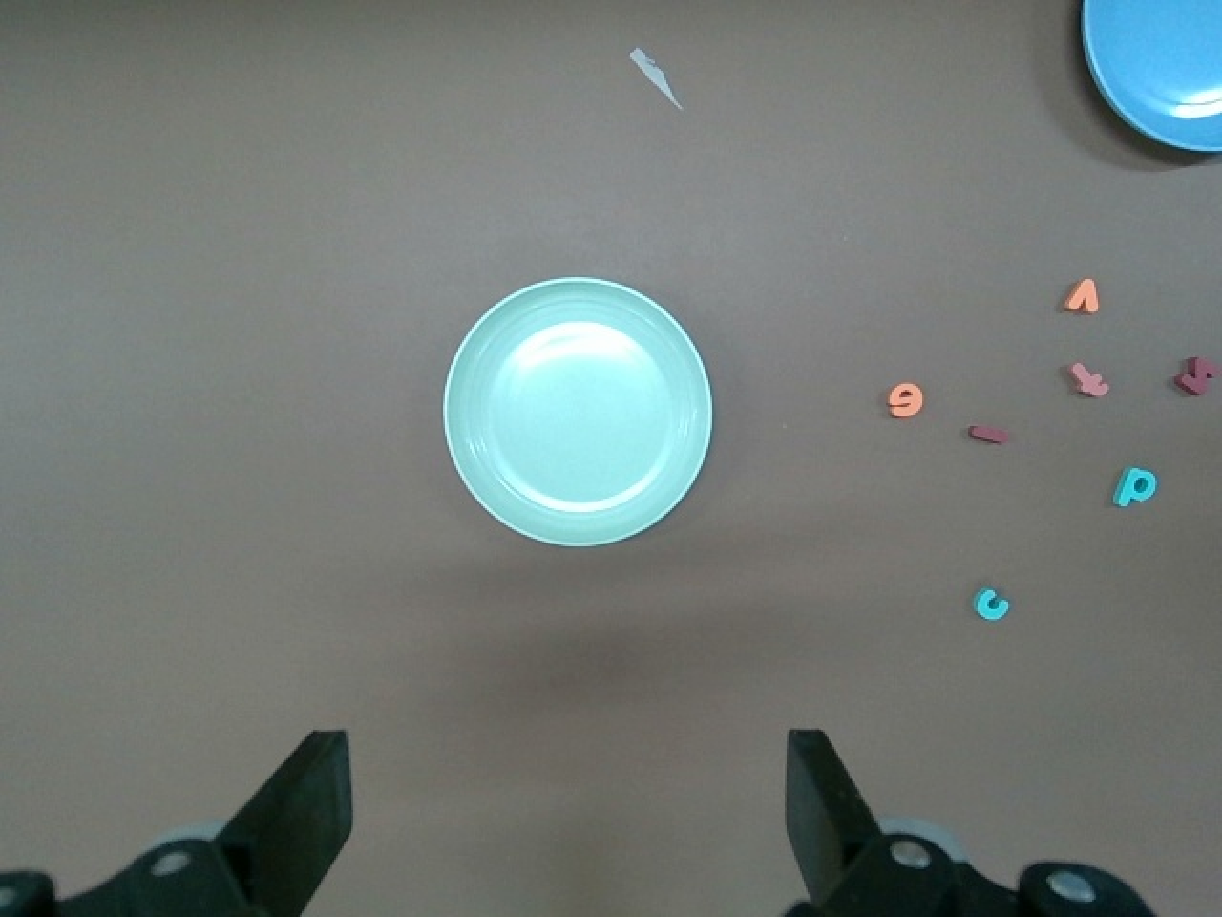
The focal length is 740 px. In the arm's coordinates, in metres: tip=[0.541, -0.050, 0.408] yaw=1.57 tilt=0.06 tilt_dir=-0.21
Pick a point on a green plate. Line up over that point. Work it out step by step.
Green plate: at (579, 409)
Going straight down, the gripper lands at: (610, 472)
Error right in the image ≈ -0.022 m
Error up in the image ≈ 0.048 m
Image right, in the arm's axes = (cos(yaw), sin(yaw)) = (cos(1.57), sin(1.57)) = (0.001, 1.000)
Image up, in the arm's axes = (-sin(yaw), cos(yaw)) = (-1.000, 0.001)
Move = error right · image right + error up · image up = -0.022 · (0.001, 1.000) + 0.048 · (-1.000, 0.001) = (-0.048, -0.022) m
Target = tip + move = (0.541, -0.050) + (-0.048, -0.022) = (0.493, -0.072) m
Distance to move = √((-0.048)² + (-0.022)²) = 0.053 m
Lined up to begin with (within 0.02 m)? 0.053 ≥ 0.02, so no
